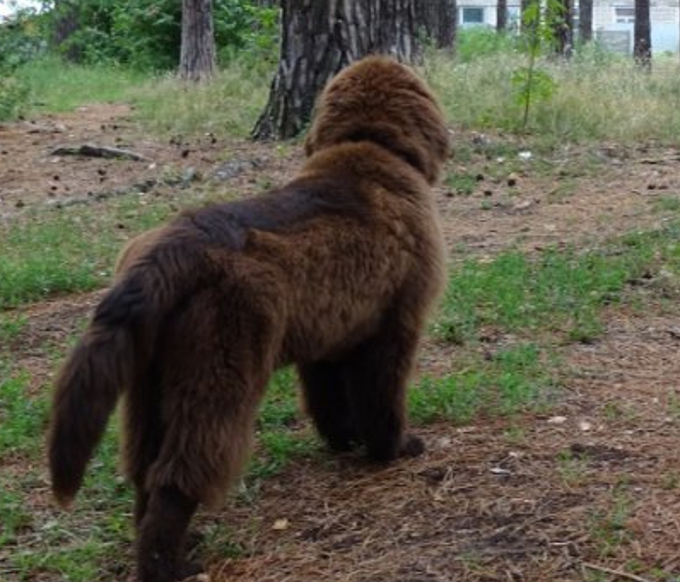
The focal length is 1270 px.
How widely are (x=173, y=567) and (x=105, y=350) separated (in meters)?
0.76

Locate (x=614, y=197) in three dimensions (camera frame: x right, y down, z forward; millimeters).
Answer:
(1915, -658, 8848)

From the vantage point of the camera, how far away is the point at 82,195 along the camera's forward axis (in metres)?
9.68

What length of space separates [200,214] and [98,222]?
15.0 ft

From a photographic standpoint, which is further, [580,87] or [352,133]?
[580,87]

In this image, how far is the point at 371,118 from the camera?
16.6ft

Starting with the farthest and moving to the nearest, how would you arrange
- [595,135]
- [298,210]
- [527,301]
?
[595,135]
[527,301]
[298,210]

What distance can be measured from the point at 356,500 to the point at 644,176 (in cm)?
575

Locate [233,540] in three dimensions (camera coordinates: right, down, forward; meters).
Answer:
(-0.36, 0.84, 4.31)

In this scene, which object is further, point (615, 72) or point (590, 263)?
point (615, 72)

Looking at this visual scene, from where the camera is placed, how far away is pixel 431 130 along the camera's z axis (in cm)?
513

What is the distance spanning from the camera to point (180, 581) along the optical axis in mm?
3945

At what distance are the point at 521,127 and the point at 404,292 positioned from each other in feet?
21.8

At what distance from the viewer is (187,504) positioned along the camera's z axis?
12.8ft

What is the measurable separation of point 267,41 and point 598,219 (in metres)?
5.80

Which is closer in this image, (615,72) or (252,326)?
(252,326)

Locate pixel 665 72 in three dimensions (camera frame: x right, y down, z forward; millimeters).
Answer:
(4101, -2756, 15886)

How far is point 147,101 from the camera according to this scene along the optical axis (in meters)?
15.7

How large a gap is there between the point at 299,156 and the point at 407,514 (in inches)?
228

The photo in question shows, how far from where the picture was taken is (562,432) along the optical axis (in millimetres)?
4886

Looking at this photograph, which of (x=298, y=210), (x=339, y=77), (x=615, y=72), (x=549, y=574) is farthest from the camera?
(x=615, y=72)

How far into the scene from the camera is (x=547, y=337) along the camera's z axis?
6.04 m

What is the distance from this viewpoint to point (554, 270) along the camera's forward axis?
692 centimetres
